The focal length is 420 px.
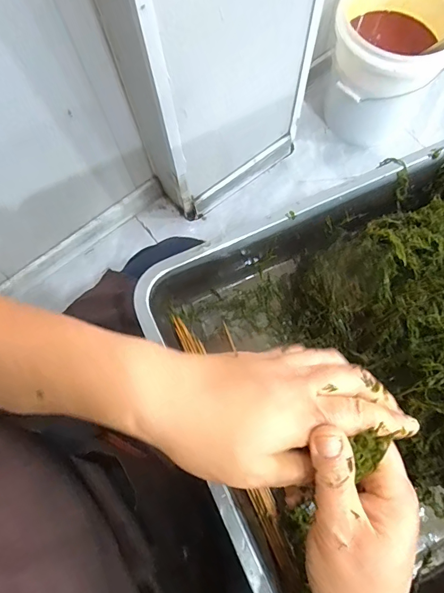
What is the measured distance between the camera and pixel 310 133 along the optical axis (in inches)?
51.45

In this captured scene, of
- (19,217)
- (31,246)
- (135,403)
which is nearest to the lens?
(135,403)

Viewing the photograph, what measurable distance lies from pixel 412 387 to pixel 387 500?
0.145 m

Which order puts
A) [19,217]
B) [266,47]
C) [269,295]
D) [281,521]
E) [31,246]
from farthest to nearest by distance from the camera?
[31,246] > [19,217] > [266,47] > [269,295] > [281,521]

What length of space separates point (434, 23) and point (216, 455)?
1.276 metres

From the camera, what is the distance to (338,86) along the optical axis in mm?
1102

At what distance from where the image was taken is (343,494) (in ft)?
0.774

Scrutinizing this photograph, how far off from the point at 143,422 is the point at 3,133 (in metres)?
0.733

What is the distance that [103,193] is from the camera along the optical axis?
1.061 m

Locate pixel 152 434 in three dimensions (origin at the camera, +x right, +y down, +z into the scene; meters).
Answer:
(-0.040, 0.079, 0.242)

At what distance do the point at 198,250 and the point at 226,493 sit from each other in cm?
21.5

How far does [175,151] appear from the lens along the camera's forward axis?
0.896 m

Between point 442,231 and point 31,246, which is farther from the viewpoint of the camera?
point 31,246

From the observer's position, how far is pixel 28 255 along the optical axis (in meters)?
1.057

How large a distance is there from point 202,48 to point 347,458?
0.724 metres

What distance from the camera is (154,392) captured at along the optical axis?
0.816ft

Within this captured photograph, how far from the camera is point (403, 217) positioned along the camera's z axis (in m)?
0.424

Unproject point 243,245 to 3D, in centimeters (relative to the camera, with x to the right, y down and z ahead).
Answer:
(2.2, -5.0, 41.8)

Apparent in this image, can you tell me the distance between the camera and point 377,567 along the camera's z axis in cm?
22.7

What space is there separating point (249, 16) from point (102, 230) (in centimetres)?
63.7

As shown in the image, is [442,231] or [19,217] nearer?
[442,231]

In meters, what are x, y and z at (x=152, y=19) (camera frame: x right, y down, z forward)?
(-0.099, -0.398, 0.614)

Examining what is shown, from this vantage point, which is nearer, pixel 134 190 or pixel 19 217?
pixel 19 217
